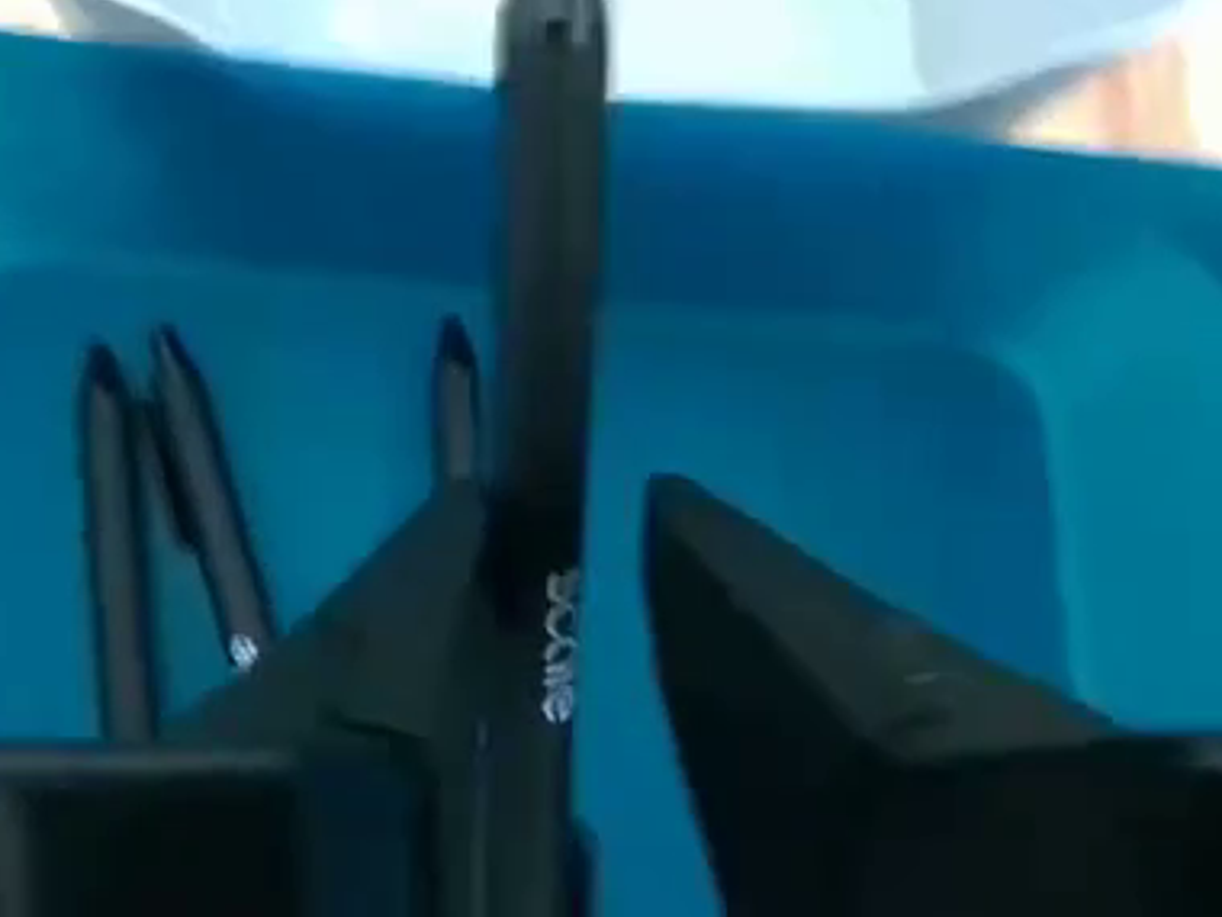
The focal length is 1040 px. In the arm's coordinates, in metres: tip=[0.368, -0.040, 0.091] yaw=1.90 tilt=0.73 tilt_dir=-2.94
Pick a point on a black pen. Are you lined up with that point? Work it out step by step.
Black pen: pixel (548, 210)
Where the gripper would land if lowered straight down: (574, 528)
Gap right in the image ≈ -0.007 m
Gap up in the image ≈ 0.019 m
Image right, in the arm's axes = (cos(yaw), sin(yaw)) = (cos(1.90), sin(1.90)) = (-0.323, 0.946)
Image up, in the arm's axes = (-sin(yaw), cos(yaw)) = (-0.946, -0.323)
Move = gap right × image right + gap up × image up = -0.007 × (-0.323, 0.946) + 0.019 × (-0.946, -0.323) = (-0.016, -0.013) m
Target = tip + move = (0.368, -0.040) + (-0.016, -0.013) = (0.352, -0.053) m
Distance to move = √((-0.016)² + (-0.013)²) = 0.021 m
Lined up (within 0.02 m)? 0.021 ≥ 0.02, so no
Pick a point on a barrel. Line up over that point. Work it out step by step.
Barrel: pixel (548, 677)
Where the gripper would land if lowered straight down: (574, 528)
Gap right in the image ≈ -0.005 m
Gap up in the image ≈ -0.016 m
Image right, in the arm's axes = (cos(yaw), sin(yaw)) = (cos(1.90), sin(1.90)) = (-0.323, 0.946)
Image up, in the arm's axes = (-sin(yaw), cos(yaw)) = (-0.946, -0.323)
Move = gap right × image right + gap up × image up = -0.005 × (-0.323, 0.946) + (-0.016) × (-0.946, -0.323) = (0.017, 0.000) m
Target = tip + move = (0.368, -0.040) + (0.017, 0.000) = (0.385, -0.040) m
Distance to move = √(0.017² + 0.000²) = 0.017 m
Already lined up (within 0.02 m)? 0.017 < 0.02, so yes
